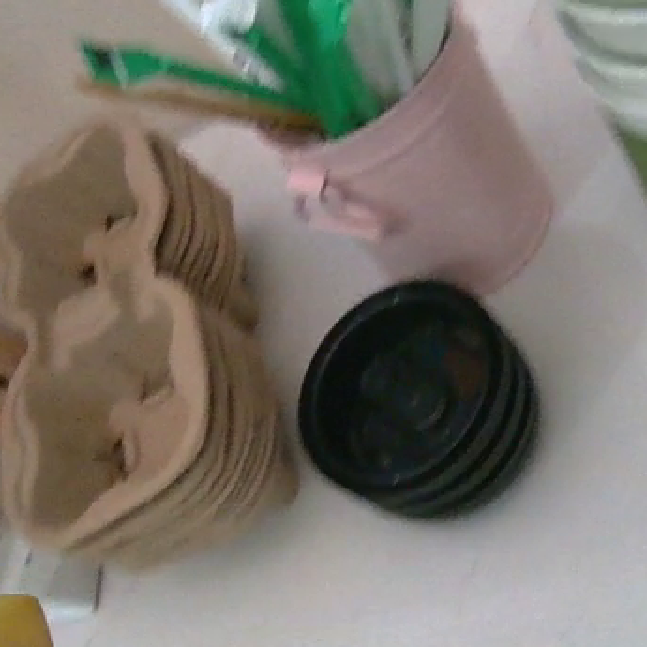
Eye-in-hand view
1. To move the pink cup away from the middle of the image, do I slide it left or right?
Right.
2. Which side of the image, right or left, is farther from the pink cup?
Left.
